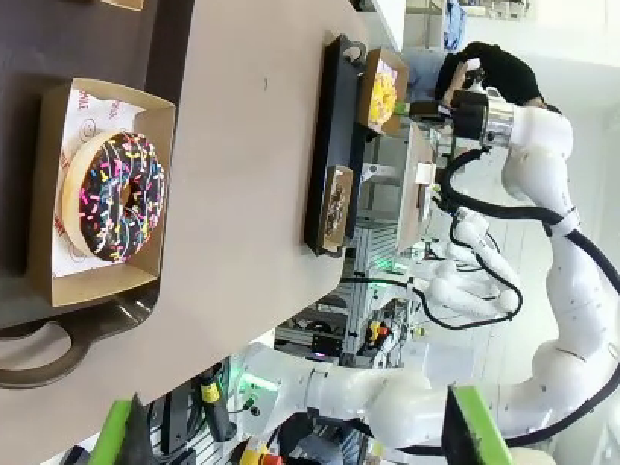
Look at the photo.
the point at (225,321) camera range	0.664 m
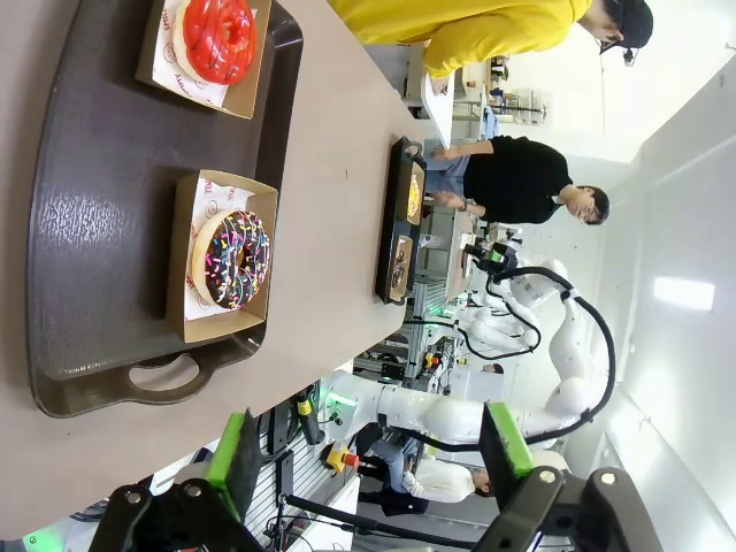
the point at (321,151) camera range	0.587 m
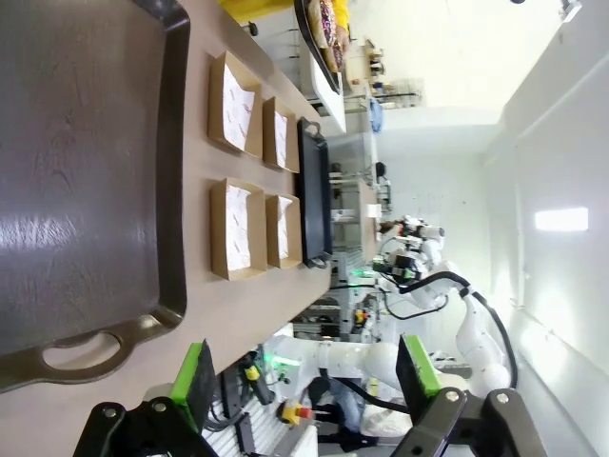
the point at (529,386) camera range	2.780 m
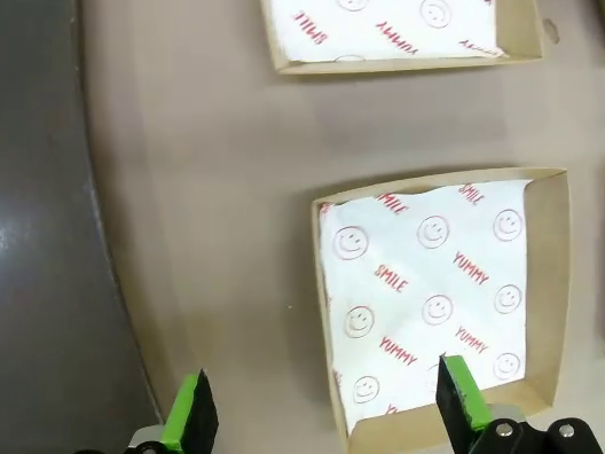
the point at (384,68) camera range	0.188 m
